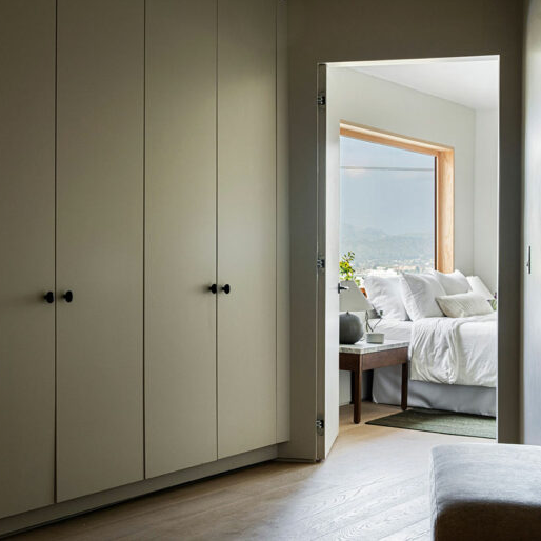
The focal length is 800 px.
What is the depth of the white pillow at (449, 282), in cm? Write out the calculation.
Endpoints: (433, 273), (471, 289)
Real size ≈ 34.5 cm
Apparent size = √((471 − 433)² + (289 − 273)²) = 41 px
Depth = focal length × real size / apparent size = 800 × 34.5 / 41 = 673.2 cm
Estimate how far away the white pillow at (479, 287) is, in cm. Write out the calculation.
Endpoints: (468, 275), (490, 299)
Real size ≈ 29.7 cm
Apparent size = √((490 − 468)² + (299 − 275)²) = 33 px
Depth = focal length × real size / apparent size = 800 × 29.7 / 33 = 720.0 cm
